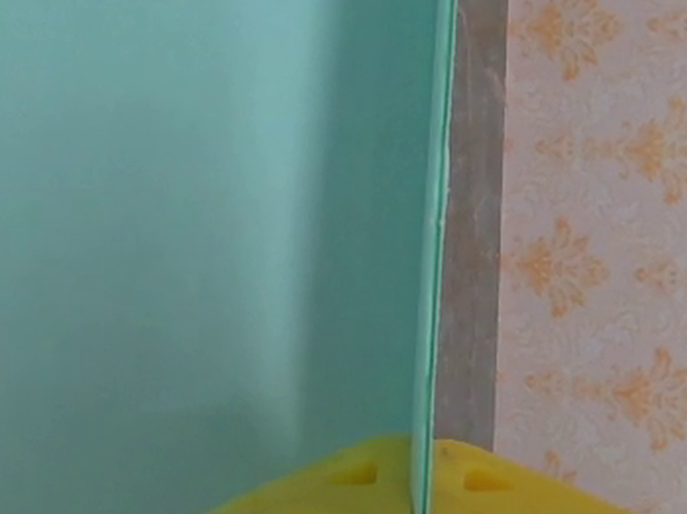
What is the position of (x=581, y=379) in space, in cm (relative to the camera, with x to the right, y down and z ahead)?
(14.3, 7.3, 45.4)

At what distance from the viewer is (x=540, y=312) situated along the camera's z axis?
0.461m

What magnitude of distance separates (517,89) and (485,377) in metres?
0.174

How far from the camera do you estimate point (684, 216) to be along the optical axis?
1.354 ft

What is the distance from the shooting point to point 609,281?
1.437 feet

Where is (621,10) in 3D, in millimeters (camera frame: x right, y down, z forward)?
(158, -140, 413)

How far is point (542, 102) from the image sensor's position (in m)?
0.443

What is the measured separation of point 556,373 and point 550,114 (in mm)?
157

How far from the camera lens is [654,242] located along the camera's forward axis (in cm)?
42.2

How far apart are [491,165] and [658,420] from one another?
177 millimetres

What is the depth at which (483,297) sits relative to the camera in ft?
1.457

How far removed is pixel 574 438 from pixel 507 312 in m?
0.085

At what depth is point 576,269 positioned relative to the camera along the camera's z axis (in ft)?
1.466

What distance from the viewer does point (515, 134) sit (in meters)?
0.453

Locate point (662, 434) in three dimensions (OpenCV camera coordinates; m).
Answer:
(0.184, 0.103, 0.435)

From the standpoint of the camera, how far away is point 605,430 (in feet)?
1.482
